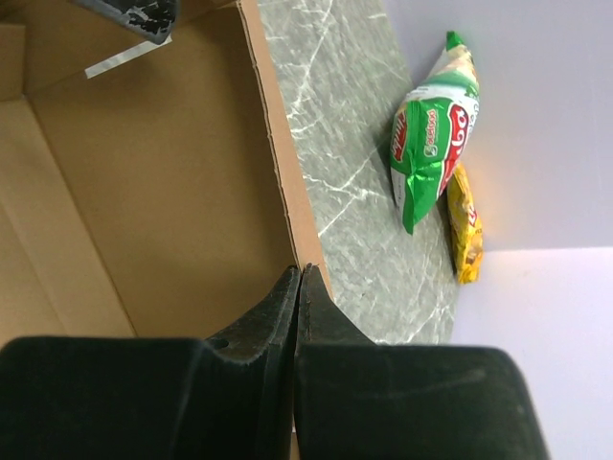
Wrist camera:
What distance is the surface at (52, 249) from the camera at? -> around 7.5 in
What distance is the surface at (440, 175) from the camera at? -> around 18.3 in
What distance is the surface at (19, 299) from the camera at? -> around 7.0 in
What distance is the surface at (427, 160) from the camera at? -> around 17.7 in
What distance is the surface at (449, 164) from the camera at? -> around 18.2 in
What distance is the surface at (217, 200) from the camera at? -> around 6.6 in
